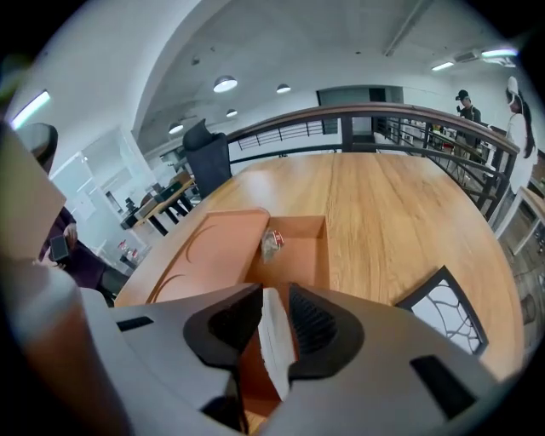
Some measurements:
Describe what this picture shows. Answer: A gripper with black fingers is over an open orange box on a table, in a large white room with a railing and a few people in the background.
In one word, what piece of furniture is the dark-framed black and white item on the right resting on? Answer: Table
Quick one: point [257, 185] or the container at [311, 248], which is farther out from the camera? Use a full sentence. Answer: When the container at [311, 248] and point [257, 185] are compared by camera distance, the farther is point [257, 185].
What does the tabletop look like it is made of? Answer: Light-coloured wood
